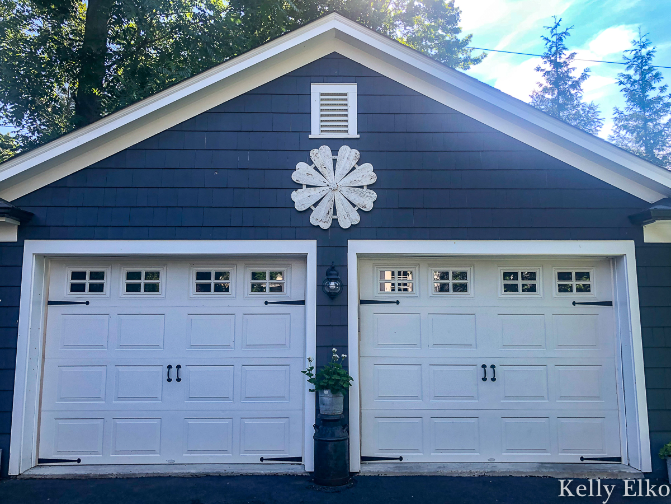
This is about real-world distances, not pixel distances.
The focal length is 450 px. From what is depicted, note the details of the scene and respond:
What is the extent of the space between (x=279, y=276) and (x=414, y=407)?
2.04 m

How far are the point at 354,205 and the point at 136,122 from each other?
249 centimetres

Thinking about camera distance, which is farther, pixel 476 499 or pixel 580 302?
pixel 580 302

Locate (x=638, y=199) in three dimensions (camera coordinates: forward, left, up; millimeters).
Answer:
(4895, -3312, 577)

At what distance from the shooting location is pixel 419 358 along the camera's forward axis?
4.91m

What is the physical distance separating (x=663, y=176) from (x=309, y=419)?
441 centimetres

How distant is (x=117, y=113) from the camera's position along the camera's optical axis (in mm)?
4660

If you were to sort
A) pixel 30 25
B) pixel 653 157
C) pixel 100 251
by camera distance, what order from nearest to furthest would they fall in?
pixel 100 251 → pixel 30 25 → pixel 653 157

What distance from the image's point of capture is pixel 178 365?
4.86 m

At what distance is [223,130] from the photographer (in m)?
4.95

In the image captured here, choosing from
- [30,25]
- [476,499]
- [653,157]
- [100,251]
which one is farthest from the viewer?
[653,157]

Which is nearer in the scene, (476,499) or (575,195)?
(476,499)

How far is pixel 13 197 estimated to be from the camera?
188 inches

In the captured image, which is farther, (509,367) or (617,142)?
(617,142)

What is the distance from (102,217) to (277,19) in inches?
329

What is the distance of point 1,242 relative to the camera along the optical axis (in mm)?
4742

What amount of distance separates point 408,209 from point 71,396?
414cm

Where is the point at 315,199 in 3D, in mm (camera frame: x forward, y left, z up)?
(4797, 218, 565)

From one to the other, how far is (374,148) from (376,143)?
0.18ft

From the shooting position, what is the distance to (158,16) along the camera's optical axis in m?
9.73

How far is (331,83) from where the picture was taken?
501cm

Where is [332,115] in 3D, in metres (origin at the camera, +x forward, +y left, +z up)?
(4.98, 0.03, 1.52)

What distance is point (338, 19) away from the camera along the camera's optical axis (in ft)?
16.0
